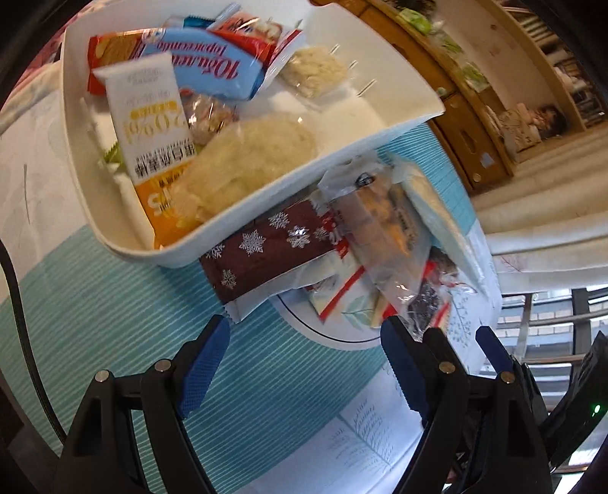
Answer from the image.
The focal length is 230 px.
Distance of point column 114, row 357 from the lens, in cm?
Around 9.2 cm
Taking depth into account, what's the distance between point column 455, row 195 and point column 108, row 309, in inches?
Around 16.7 in
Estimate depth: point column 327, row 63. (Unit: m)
Around 0.186 m
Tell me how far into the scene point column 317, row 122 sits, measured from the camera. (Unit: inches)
Around 7.5 in
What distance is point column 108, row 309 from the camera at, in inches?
Around 3.8 in
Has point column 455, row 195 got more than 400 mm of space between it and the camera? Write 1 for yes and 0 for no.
0
